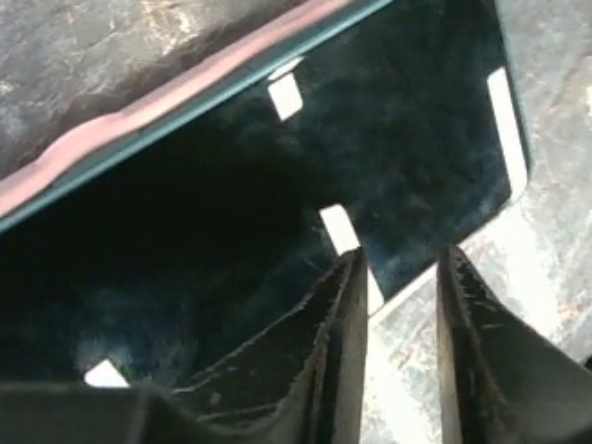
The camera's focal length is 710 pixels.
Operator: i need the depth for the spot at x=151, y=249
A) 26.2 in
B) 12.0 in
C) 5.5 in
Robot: C
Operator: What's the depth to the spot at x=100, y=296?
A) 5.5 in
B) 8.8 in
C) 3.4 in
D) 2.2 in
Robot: A
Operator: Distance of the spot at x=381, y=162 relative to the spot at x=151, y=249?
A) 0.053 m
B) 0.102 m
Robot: A
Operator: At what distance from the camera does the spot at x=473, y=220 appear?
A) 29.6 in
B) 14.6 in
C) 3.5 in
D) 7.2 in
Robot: D
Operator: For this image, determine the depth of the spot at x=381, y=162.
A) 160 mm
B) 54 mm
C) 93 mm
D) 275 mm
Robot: A
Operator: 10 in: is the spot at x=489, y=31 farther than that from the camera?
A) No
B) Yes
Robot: A
